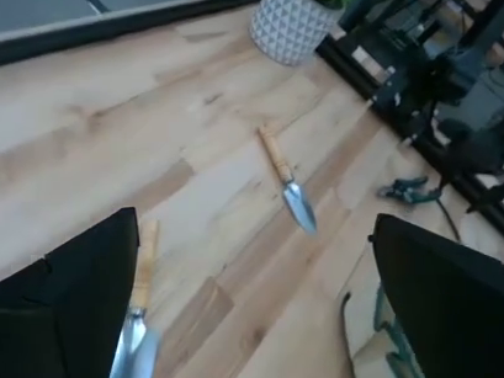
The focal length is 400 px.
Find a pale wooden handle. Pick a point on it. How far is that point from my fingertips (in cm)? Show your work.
Where the fingertips would meet: at (267, 235), depth ≈ 11.0 cm
Pale wooden handle: at (149, 229), depth ≈ 40.1 cm
Forward = object depth − fingertip depth = 40.1 − 11.0 = 29.1 cm
Right of the fingertips ≈ -9.1 cm
Down from the fingertips ≈ 4.6 cm
Straight-line distance = √(forward² + right² + down²) = √(29.1² + (-9.1)² + 4.6²) = 30.8 cm
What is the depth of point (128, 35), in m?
0.575
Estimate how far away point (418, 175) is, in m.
0.756
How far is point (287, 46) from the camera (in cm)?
71.6
